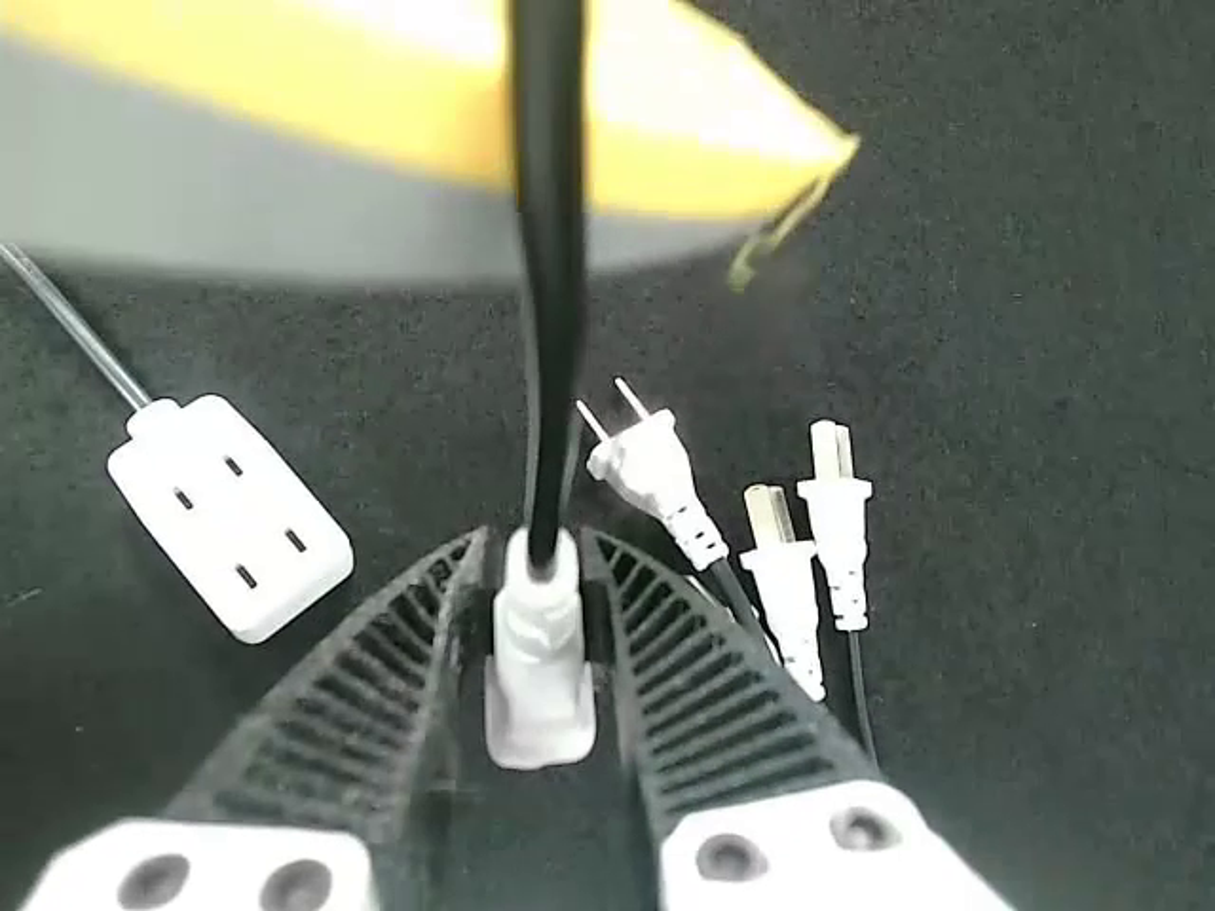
Question: Measure longest side of the white three-socket outlet.
Answer: Approximately 0.055 meters.

Question: When you look at this photo, can you tell me which of the two, the white three-socket outlet or the white two-prong plug, is positioned farther away from the camera that took it?
Answer: The farther one is the white three-socket outlet.

Question: Please give distance of the white two-prong plug at (536, 669) from the white three-socket outlet at (230, 519).
Answer: Close to 0.097 meters.

